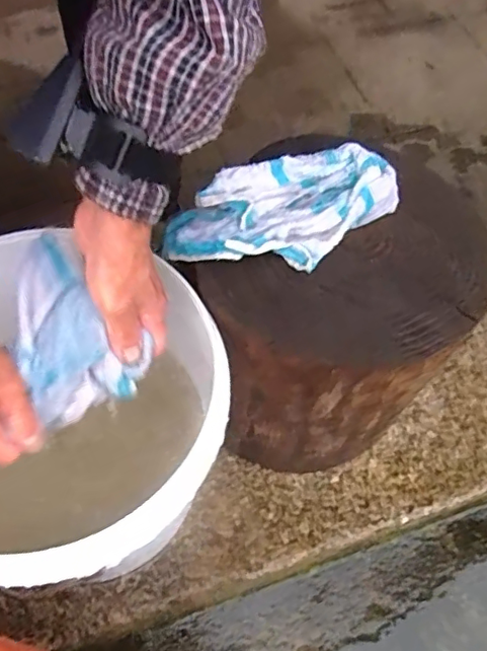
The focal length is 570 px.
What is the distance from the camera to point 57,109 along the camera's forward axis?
0.35 m

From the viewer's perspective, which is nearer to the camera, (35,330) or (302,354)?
(35,330)

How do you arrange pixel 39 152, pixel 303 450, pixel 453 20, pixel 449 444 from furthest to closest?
pixel 453 20 > pixel 449 444 > pixel 303 450 > pixel 39 152

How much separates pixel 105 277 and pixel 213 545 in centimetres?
36.0

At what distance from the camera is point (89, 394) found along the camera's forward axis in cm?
40.8

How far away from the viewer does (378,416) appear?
534 mm

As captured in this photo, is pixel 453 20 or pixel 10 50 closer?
pixel 10 50

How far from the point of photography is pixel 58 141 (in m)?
0.35

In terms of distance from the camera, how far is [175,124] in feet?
1.04

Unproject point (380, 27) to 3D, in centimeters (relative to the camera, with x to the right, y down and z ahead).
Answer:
(28.0, -60.9, 116.9)

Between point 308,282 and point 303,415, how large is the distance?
12.4 centimetres

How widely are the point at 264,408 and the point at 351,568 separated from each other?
0.949 feet

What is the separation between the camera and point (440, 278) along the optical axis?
492 mm

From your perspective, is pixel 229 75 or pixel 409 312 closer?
pixel 229 75

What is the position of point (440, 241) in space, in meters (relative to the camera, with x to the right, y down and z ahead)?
(0.183, -0.077, 0.529)

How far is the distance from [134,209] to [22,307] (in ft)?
0.37

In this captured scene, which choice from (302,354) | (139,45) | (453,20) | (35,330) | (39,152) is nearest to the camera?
(139,45)

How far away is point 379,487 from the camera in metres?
0.64

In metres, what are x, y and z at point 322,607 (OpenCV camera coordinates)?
(0.092, 0.331, 0.661)

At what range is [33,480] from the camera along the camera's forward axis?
0.50 metres

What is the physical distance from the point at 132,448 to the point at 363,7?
1101 millimetres

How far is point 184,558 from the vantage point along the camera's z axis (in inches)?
23.17

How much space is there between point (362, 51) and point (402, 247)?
0.73 m
